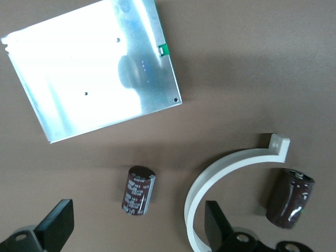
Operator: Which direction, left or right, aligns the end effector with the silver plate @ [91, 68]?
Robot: left
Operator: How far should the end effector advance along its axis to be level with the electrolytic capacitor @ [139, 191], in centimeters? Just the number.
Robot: 6.9
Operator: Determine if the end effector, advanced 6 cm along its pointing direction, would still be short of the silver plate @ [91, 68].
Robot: no
